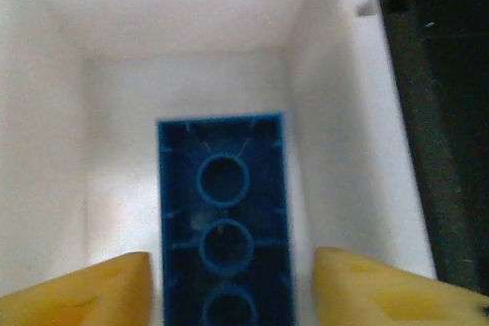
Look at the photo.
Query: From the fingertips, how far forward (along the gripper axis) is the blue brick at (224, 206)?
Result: 0.012 metres
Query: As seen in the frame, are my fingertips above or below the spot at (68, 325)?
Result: above
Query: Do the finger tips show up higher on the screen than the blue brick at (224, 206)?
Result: no
